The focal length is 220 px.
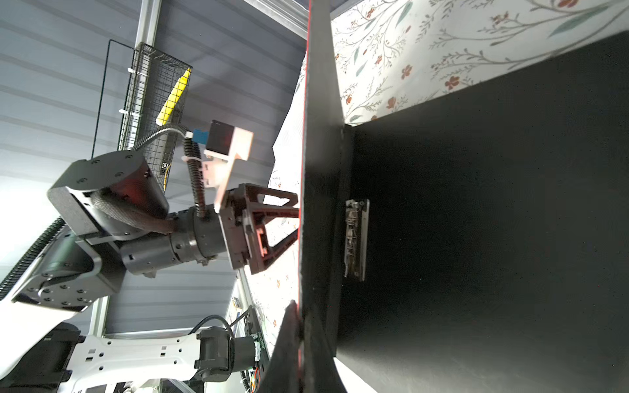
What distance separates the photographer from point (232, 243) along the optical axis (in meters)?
0.224

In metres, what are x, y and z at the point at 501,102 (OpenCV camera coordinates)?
(0.175, -0.073, 0.195)

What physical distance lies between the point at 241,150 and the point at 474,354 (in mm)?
273

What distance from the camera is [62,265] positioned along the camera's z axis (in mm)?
207

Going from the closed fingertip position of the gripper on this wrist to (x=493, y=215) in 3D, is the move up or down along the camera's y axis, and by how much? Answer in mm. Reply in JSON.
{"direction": "up", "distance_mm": 32}

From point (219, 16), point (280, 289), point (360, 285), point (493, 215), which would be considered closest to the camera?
point (493, 215)

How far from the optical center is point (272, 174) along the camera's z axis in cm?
67.6

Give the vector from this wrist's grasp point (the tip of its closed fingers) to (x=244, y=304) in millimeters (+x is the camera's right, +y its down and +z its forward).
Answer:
(-178, 272, 580)

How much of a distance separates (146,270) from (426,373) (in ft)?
0.954

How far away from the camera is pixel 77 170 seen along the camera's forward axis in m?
0.193

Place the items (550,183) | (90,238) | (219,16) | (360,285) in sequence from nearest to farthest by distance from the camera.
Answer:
1. (550,183)
2. (90,238)
3. (360,285)
4. (219,16)

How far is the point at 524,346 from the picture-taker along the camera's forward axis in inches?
6.21

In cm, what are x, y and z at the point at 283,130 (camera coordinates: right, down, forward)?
(-6.0, -17.2, 66.1)

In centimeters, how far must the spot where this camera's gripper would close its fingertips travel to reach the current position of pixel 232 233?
14.7

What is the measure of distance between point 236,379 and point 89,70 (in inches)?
31.35

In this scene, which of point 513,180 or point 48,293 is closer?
point 513,180

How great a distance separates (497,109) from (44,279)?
1.436 ft

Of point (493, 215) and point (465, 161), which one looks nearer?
point (493, 215)

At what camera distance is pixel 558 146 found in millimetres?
161

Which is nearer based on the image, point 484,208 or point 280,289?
point 484,208

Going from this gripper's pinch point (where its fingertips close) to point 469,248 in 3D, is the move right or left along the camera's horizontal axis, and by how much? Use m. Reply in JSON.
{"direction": "right", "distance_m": 0.146}

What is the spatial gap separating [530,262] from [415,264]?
0.086 metres

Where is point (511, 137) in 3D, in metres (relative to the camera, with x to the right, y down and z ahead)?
(0.173, -0.042, 0.184)

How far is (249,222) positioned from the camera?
0.210 metres

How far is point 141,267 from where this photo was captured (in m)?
0.230

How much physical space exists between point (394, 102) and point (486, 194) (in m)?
0.171

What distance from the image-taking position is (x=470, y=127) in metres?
0.211
